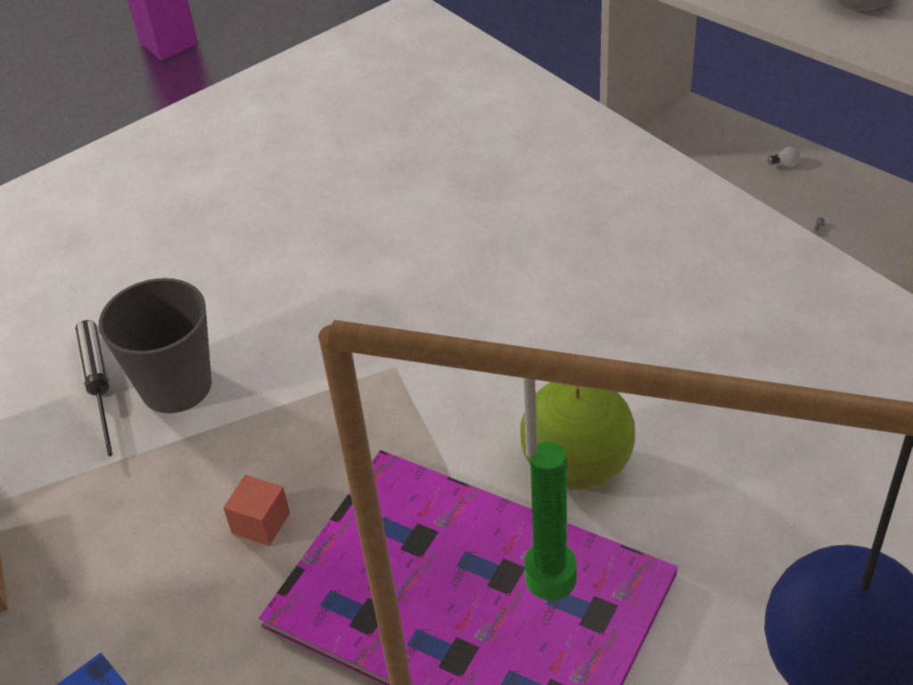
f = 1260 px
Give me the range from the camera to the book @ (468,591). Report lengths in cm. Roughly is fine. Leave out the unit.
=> 86
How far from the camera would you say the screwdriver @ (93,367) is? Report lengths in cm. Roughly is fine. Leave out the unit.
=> 102
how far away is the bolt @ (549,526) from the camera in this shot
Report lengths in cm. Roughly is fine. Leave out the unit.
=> 42
